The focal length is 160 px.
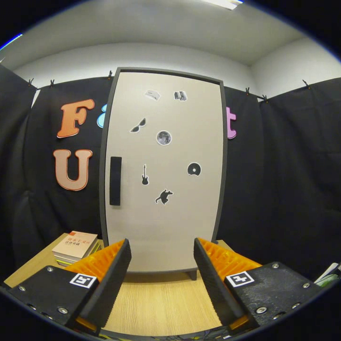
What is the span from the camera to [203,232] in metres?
0.380

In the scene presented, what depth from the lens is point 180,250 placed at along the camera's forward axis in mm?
366

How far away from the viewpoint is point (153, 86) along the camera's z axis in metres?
0.339

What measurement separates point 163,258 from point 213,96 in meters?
0.526

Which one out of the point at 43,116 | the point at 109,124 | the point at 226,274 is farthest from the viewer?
the point at 43,116

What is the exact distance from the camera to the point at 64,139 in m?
0.708

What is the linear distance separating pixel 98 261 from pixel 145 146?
29.2 centimetres

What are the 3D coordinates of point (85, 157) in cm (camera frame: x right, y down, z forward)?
(-44.4, -8.3, 72.2)

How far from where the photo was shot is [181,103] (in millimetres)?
356

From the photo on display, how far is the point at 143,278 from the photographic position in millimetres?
380

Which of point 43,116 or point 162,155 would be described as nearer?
point 162,155

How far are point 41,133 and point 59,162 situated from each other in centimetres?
27.4

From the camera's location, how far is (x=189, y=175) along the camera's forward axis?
36.8cm

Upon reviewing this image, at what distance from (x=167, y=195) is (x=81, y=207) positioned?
0.620 metres

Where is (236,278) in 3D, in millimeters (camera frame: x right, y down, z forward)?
(38, 67, 59)

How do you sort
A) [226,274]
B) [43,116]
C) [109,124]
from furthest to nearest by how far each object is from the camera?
[43,116] → [109,124] → [226,274]

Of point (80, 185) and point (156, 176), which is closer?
point (156, 176)

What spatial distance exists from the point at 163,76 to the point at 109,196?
376mm

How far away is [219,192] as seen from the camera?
0.388 m

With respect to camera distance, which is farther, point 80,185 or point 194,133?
point 80,185

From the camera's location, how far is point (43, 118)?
680mm

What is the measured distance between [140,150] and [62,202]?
69.4 centimetres

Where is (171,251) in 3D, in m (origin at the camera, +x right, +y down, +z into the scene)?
(0.006, 0.246, 0.361)
